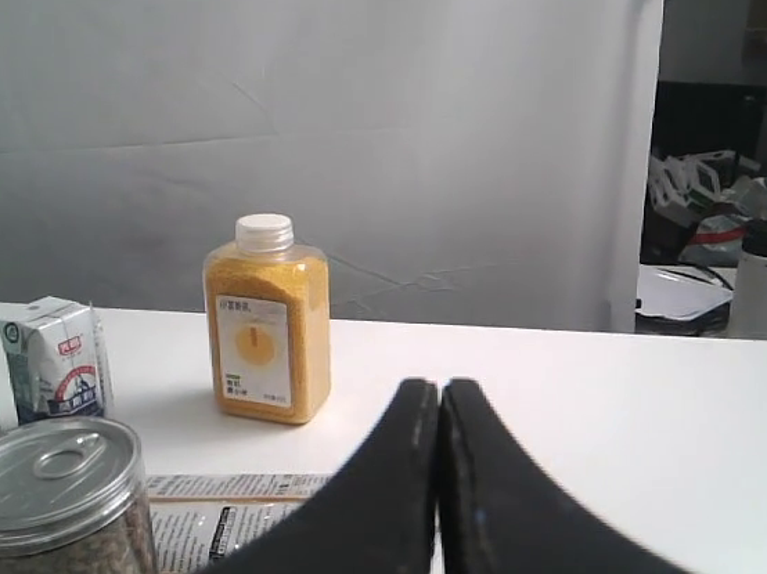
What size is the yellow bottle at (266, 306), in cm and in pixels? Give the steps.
Real span ≈ 16.0 cm
Edge pixels: (265, 214), (268, 419)
Apparent span = √((268 − 265)² + (419 − 214)²) = 205 px
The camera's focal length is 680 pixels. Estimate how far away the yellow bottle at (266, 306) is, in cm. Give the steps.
Depth = focal length × real span ÷ apparent span = 680 × 16.0 ÷ 205 = 53.1 cm
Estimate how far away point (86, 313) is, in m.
0.49
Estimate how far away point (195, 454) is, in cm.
49.7
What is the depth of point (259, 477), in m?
0.45
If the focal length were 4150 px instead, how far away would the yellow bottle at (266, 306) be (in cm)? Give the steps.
Depth = focal length × real span ÷ apparent span = 4150 × 16.0 ÷ 205 = 323.9 cm
